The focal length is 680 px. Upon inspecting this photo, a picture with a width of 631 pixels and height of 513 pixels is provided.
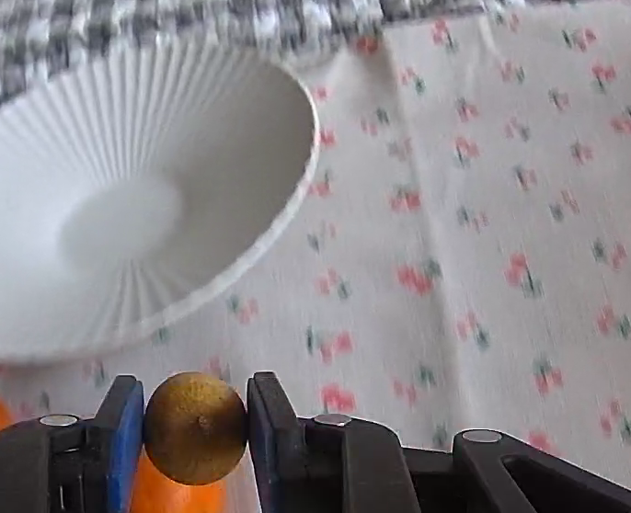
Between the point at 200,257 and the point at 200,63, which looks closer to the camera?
the point at 200,257

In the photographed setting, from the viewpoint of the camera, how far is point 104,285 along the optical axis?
0.30m

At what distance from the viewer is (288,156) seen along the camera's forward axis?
0.30 meters

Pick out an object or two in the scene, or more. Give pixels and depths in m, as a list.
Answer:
- brownish fruit [195, 441]: 0.130 m

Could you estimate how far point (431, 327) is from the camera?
26.3 centimetres

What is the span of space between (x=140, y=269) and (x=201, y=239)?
0.03 m

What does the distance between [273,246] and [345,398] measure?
0.09 meters

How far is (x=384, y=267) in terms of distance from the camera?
0.950 ft

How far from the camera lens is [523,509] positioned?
7.4 centimetres

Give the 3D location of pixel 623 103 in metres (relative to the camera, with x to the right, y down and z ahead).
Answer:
(0.156, -0.073, 0.313)

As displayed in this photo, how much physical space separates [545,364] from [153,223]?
195 mm

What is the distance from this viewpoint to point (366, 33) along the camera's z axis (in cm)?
38.5

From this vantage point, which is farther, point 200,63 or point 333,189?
point 200,63

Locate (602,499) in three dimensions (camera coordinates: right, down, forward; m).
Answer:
(0.037, 0.030, 0.077)

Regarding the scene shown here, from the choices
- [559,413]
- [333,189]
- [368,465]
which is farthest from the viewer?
[333,189]

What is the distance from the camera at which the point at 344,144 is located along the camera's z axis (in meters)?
0.35

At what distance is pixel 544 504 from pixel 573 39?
1.056 feet

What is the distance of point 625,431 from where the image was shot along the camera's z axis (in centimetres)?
21.4
